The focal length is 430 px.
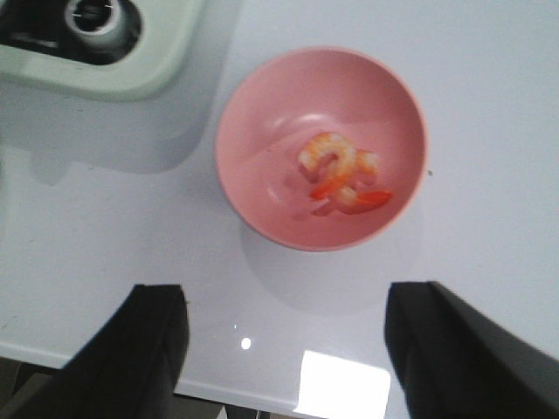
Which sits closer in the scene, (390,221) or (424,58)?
(390,221)

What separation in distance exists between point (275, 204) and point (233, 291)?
0.235 feet

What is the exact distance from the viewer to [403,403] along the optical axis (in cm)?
30.5

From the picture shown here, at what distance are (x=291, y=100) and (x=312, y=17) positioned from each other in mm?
90

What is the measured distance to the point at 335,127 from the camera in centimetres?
32.5

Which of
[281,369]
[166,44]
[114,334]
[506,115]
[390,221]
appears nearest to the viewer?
[114,334]

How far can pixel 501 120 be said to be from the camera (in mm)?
339

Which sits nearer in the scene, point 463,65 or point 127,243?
point 127,243

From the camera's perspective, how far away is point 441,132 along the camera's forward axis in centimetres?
33.7

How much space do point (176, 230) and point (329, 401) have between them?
165mm

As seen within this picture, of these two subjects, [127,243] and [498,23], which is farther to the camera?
[498,23]

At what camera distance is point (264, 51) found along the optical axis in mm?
350

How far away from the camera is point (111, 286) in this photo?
31.8 centimetres

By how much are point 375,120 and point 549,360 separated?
0.250 m

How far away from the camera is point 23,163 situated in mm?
333

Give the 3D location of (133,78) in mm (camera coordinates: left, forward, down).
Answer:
(94, 284, -79)

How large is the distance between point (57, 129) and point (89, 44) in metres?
0.092

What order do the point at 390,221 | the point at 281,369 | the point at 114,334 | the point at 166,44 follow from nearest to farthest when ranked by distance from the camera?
the point at 114,334, the point at 390,221, the point at 166,44, the point at 281,369

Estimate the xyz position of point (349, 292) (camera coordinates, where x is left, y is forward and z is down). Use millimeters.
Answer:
(-54, 318, 69)

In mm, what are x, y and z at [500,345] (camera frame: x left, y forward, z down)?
(-41, 80, 27)

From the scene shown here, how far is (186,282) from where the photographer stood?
31.9 centimetres

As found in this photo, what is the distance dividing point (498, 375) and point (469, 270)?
0.268m

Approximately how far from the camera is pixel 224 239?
0.324 metres
